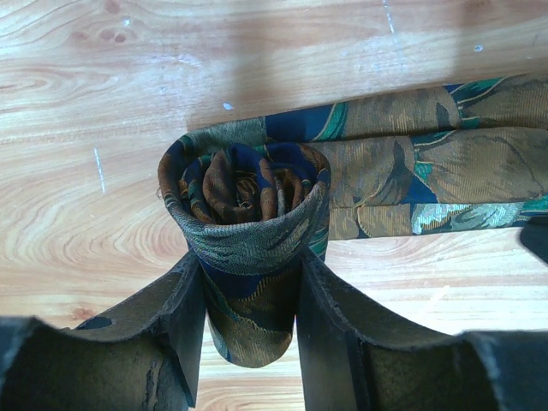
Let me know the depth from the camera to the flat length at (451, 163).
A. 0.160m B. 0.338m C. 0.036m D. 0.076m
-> A. 0.160m
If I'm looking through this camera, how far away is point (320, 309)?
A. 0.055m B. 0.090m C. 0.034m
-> B. 0.090m
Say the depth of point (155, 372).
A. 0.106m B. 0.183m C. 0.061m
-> C. 0.061m
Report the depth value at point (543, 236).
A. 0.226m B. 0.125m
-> B. 0.125m
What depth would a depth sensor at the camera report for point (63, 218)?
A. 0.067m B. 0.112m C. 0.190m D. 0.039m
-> C. 0.190m
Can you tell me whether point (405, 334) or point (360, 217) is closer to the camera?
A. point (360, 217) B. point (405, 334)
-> B. point (405, 334)
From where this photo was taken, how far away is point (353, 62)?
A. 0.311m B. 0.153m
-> B. 0.153m
